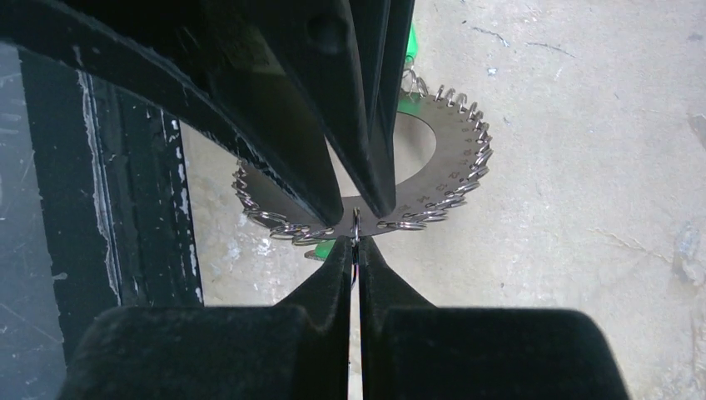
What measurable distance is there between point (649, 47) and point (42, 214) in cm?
45.3

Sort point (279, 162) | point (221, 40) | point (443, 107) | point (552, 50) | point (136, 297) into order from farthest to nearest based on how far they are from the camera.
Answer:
point (136, 297), point (552, 50), point (443, 107), point (279, 162), point (221, 40)

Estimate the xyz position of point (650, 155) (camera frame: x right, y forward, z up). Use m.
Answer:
(0.203, 0.250, 0.035)

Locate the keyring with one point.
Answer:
(454, 171)

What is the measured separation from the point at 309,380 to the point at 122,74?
77 mm

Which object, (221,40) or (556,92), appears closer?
(221,40)

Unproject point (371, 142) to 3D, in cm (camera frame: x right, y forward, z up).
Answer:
(0.4, 10.9, 1.9)

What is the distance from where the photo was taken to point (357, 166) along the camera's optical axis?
0.353ft

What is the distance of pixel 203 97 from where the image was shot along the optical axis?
86mm

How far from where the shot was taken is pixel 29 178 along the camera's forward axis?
26.7cm

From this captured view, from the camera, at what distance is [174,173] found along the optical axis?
267 millimetres

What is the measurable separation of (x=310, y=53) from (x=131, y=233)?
25.7 centimetres

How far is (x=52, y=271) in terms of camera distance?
0.887 ft

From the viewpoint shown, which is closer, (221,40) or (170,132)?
(221,40)

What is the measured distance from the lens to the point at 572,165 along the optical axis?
0.253 meters

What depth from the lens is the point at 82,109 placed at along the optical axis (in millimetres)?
262

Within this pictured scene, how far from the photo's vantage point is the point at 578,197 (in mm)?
254

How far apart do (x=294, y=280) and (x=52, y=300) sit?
0.186 meters
